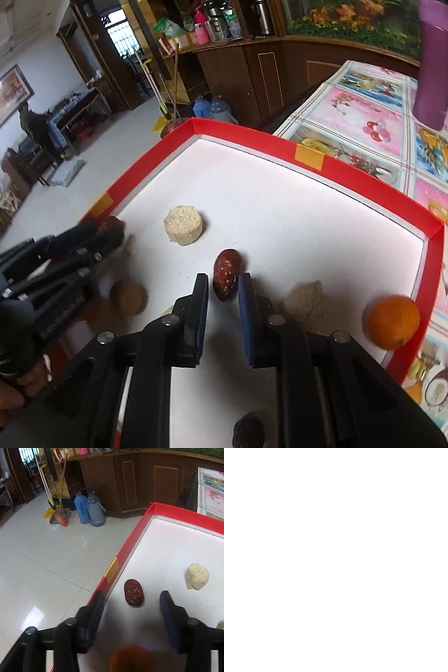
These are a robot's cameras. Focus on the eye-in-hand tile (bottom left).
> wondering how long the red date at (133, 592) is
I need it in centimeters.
2.8 centimetres.
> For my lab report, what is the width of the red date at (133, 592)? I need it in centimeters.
1.7 centimetres.
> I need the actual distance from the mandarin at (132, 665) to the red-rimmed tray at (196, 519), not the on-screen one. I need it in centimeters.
19.8 centimetres.
